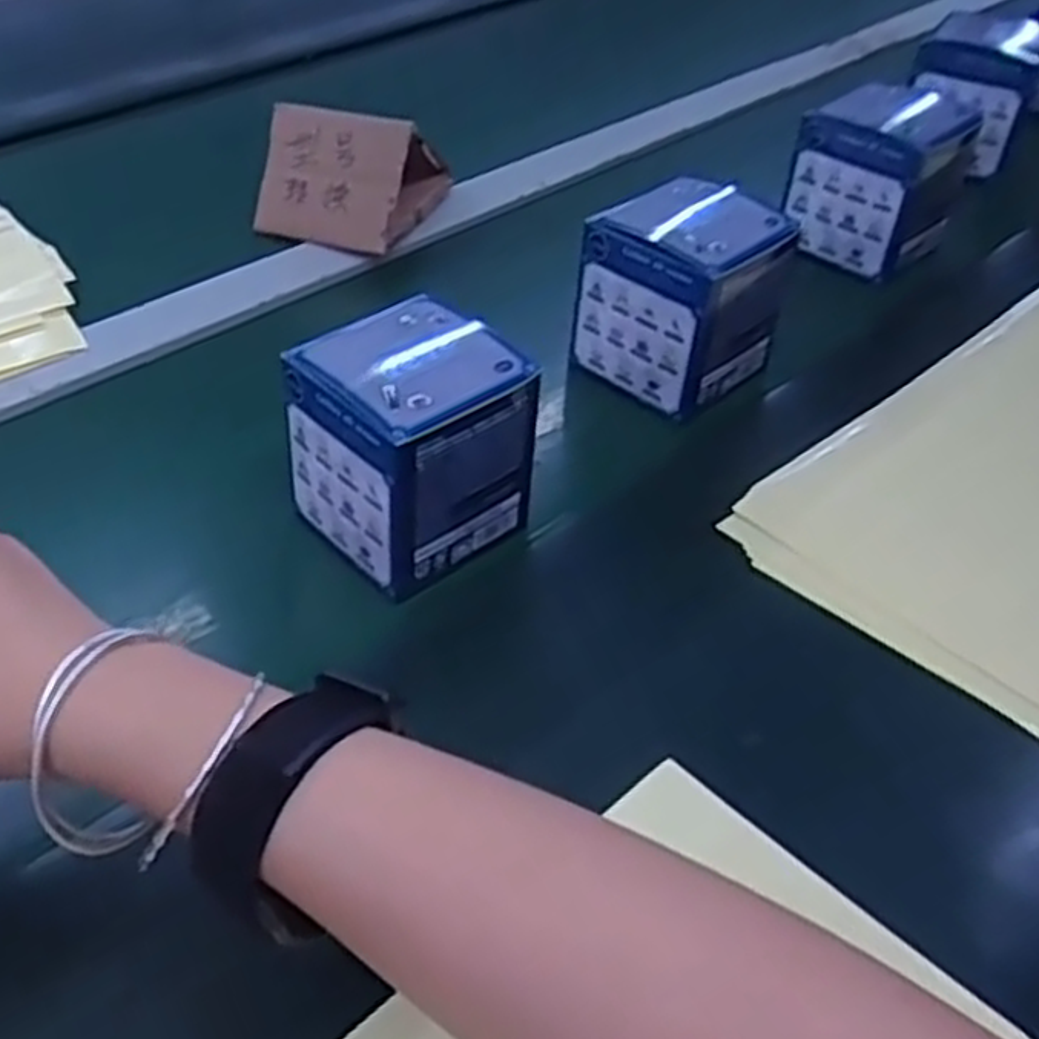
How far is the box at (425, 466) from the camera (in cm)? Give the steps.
Opposite edges: (414, 295), (414, 594)
Physical span: about 13.4 cm
Span in pixels = 594 - 295 = 299 px
Focal length: about 1110 px
Distance from the camera = focal length * physical span / span in pixels = 1110 * 13.4 / 299 = 49.7 cm
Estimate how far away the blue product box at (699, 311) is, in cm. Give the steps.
Opposite edges: (684, 176), (684, 417)
Physical span: about 12.8 cm
Span in pixels = 417 - 176 = 241 px
Distance from the camera = focal length * physical span / span in pixels = 1110 * 12.8 / 241 = 59.0 cm
